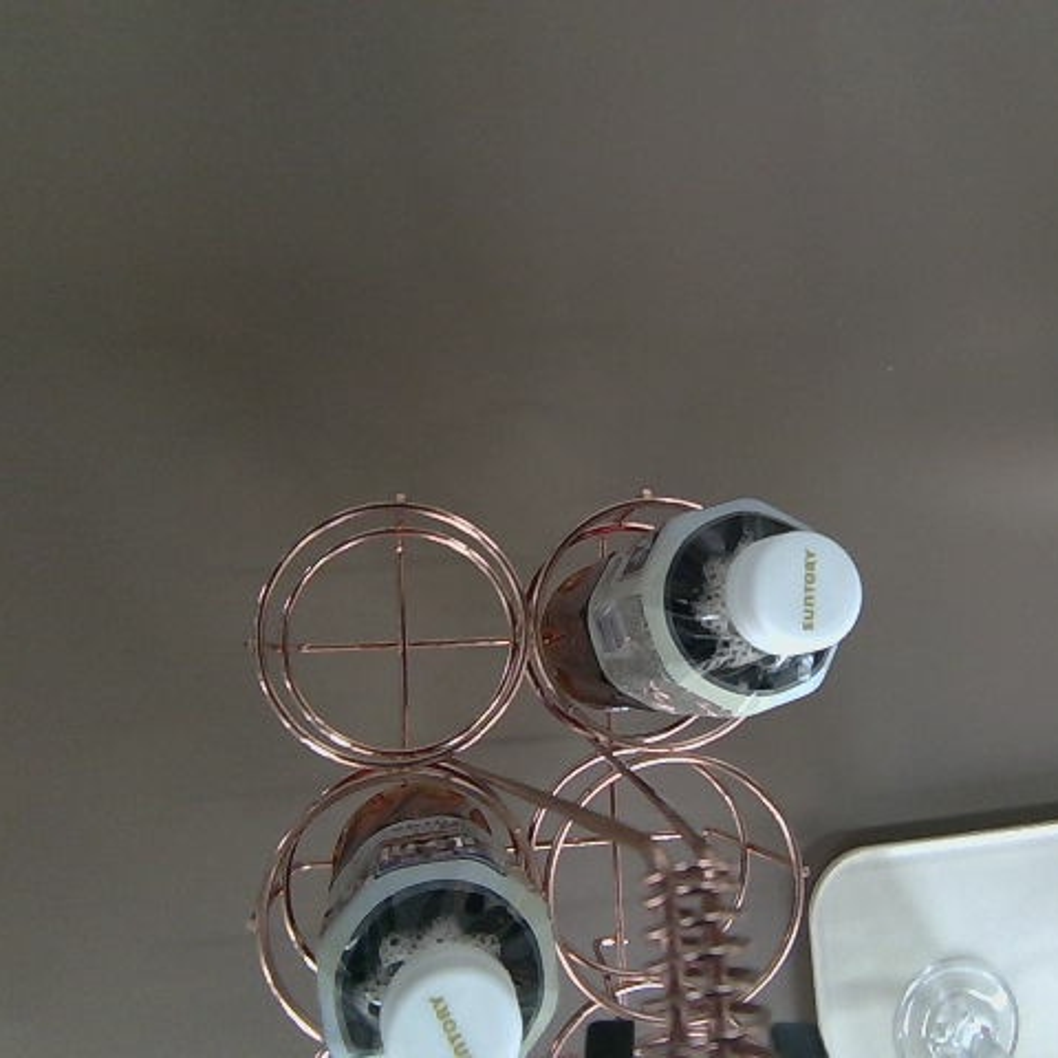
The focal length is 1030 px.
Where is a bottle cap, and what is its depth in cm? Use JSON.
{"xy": [794, 583], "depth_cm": 27.5}
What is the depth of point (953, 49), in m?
0.560
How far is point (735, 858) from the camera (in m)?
0.522
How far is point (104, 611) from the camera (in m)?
0.479
